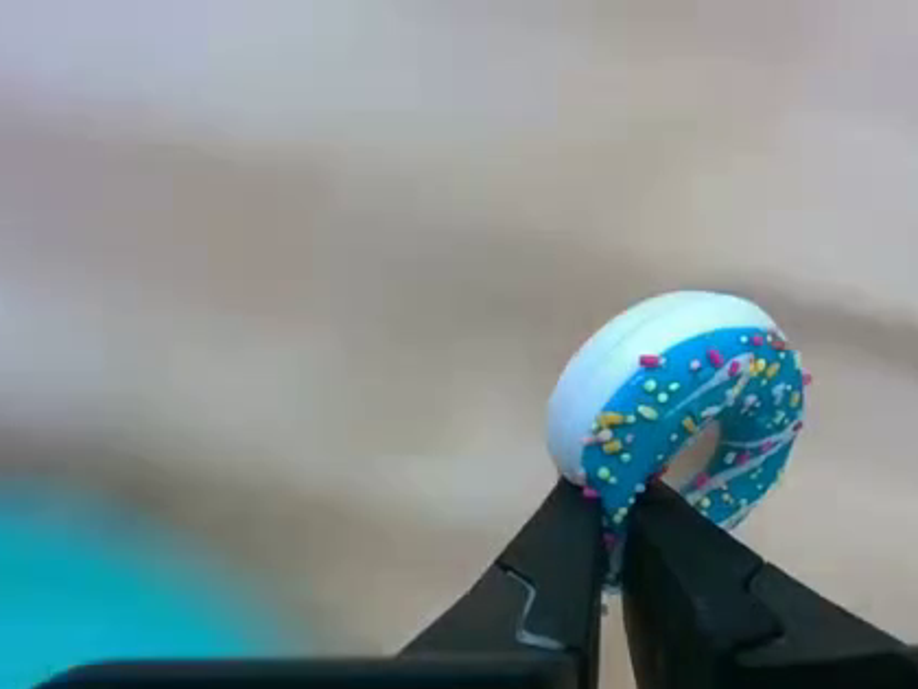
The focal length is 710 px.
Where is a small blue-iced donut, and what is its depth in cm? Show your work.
Pixel: (691, 364)
Endpoints: (586, 495), (779, 334)
Apparent size = sqrt((779 - 586)**2 + (495 - 334)**2) = 251 px
Physical size ~ 3.7 cm
Distance = focal length * physical size / apparent size = 710 * 3.7 / 251 = 10.5 cm
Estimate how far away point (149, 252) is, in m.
0.182
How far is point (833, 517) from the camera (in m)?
0.192
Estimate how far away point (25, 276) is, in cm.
18.3
